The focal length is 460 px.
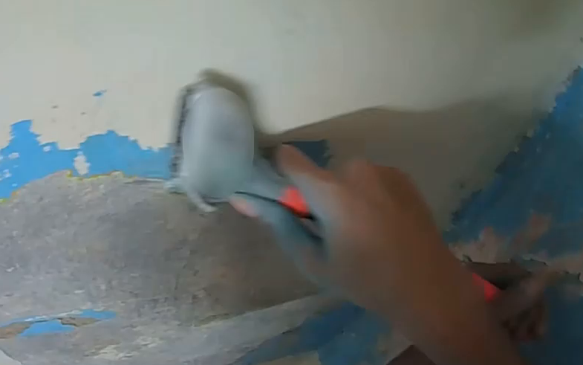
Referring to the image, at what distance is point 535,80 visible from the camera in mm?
317

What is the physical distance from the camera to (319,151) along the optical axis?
0.315 m

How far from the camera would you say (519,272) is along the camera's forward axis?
335 millimetres

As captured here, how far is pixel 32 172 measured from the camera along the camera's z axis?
0.237 metres

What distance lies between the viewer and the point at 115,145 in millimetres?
245

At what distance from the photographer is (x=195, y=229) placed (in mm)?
364

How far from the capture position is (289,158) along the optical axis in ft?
0.885

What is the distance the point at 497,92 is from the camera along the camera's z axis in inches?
12.65
